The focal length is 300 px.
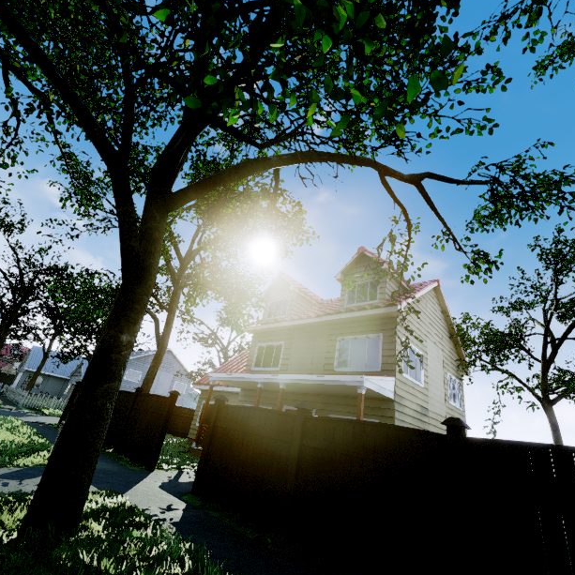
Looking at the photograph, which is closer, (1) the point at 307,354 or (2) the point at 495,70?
(2) the point at 495,70

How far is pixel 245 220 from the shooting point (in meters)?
10.6

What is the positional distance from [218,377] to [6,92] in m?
12.4

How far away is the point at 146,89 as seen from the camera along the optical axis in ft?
30.0

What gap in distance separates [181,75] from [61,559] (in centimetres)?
529

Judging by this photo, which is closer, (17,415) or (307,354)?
(307,354)

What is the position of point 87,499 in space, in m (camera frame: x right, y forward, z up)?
(-3.56, 5.34, -3.78)

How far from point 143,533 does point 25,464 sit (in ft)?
17.1

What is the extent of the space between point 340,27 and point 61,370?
5508cm

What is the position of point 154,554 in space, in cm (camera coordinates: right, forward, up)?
(-164, 369, -330)

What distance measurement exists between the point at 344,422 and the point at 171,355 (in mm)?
43093

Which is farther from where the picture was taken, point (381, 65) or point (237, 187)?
point (237, 187)

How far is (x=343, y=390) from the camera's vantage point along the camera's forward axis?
1001cm

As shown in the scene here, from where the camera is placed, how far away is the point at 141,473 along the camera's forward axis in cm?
827

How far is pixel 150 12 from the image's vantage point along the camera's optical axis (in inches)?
118

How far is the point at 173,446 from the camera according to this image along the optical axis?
13462mm

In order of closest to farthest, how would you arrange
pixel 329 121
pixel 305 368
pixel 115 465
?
pixel 329 121 → pixel 115 465 → pixel 305 368

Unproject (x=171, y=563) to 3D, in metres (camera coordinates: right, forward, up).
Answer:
(-1.32, 3.40, -3.13)

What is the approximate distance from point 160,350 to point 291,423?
15.1 m

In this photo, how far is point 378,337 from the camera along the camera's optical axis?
11217 millimetres

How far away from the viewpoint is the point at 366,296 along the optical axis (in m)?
12.4

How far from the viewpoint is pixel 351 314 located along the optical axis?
11.9 m

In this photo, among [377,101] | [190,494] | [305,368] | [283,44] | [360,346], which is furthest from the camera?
[305,368]
